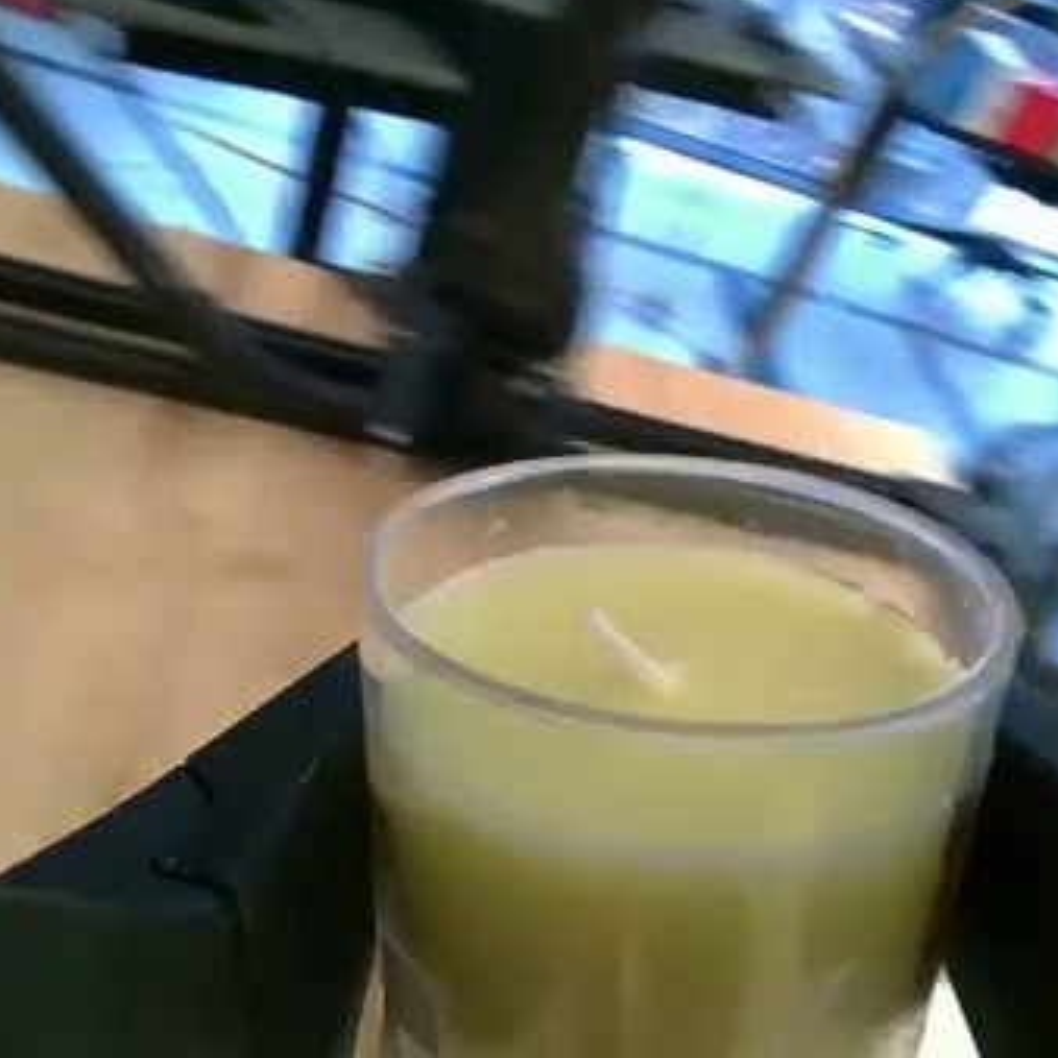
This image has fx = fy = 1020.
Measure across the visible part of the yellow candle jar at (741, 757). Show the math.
Real size ≈ 4.6 cm
Opposite edges: (370, 757), (987, 757)
Size in pixels = 987 − 370 = 617 px
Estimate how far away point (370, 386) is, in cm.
61.9
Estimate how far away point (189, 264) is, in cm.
66.4
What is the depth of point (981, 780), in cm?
7.8
